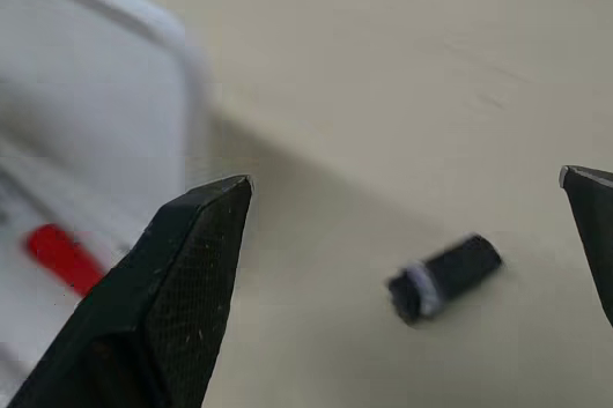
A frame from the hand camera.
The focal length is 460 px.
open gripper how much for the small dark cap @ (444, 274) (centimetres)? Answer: 1.6 centimetres
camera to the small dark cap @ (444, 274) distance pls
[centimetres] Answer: 15.5 centimetres
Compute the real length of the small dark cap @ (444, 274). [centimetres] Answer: 4.1 centimetres
